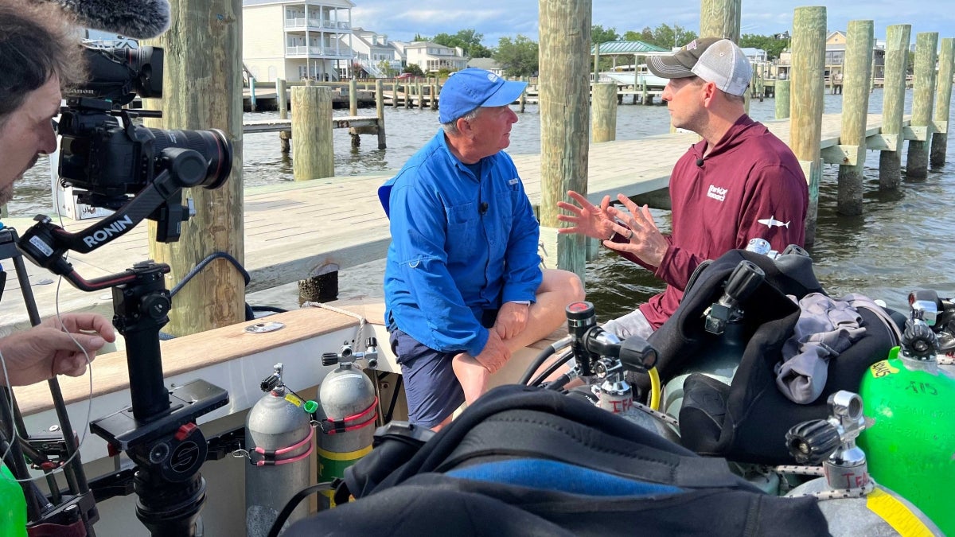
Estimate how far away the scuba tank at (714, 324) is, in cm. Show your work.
Endpoints: (765, 273), (667, 419)
Physical span ≈ 41.7 cm
Span in pixels = sqrt((765 - 667)^2 + (419 - 273)^2) = 176 px
Focal length ≈ 790 px
Depth = focal length * physical span / span in pixels = 790 * 41.7 / 176 = 187.2 cm
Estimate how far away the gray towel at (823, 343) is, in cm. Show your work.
Endpoints: (835, 299), (801, 404)
Physical span ≈ 25.0 cm
Span in pixels = sqrt((835 - 801)^2 + (404 - 299)^2) = 110 px
Depth = focal length * physical span / span in pixels = 790 * 25.0 / 110 = 179.5 cm
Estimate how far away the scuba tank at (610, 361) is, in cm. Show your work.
Endpoints: (568, 306), (677, 443)
Physical span ≈ 35.5 cm
Span in pixels = sqrt((677 - 568)^2 + (443 - 306)^2) = 175 px
Depth = focal length * physical span / span in pixels = 790 * 35.5 / 175 = 160.3 cm
